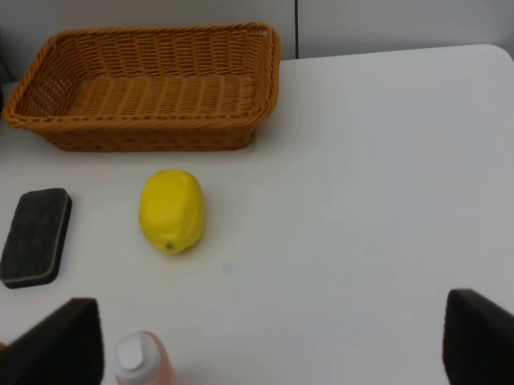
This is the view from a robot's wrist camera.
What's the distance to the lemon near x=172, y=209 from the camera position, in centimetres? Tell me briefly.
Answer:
The camera is separated from the lemon near x=172, y=209 by 42.3 centimetres.
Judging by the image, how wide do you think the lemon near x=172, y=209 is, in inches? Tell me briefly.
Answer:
From the image, the width of the lemon near x=172, y=209 is estimated at 2.3 inches.
